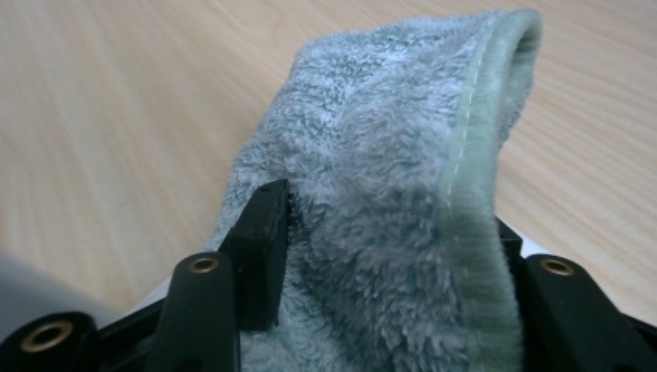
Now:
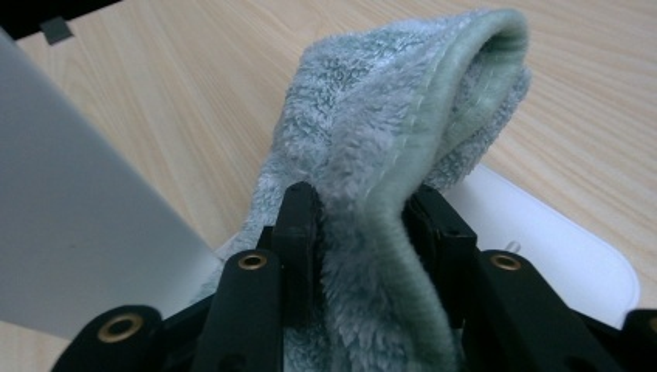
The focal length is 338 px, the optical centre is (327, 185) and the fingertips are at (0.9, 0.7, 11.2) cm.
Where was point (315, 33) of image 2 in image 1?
[272, 30]
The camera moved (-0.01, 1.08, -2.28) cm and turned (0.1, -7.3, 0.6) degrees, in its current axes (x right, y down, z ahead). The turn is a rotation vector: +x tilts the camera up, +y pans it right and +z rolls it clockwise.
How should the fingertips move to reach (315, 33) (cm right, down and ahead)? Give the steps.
In image 1: (272, 30)
Lens distortion: small
Corrected for the turn = (272, 30) rotated by (-0.1, 7.3, -0.6) degrees = (314, 33)
Disparity in x = 314 - 315 = -1 px, too small to triangulate
Estimated depth: about 24.9 cm
Right of the camera = (x - centre x) * depth / focal length = (315 - 327) * 24.9 / 338 = -0.9 cm
Down from the camera = (y - centre y) * depth / focal length = (33 - 185) * 24.9 / 338 = -11.2 cm
From the fingertips = (right, down, depth) - fingertips = (-0.9, -11.2, 24.9) - (0.9, 0.7, 11.2) = (-1.8, -11.9, 13.7) cm
Between the fingers? no
